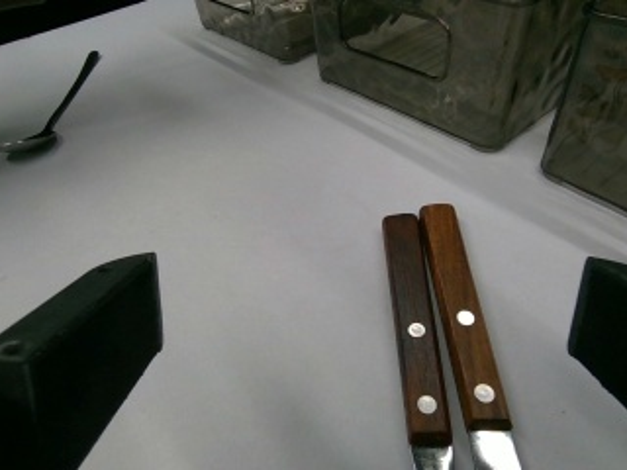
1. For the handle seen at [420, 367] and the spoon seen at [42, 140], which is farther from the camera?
the spoon
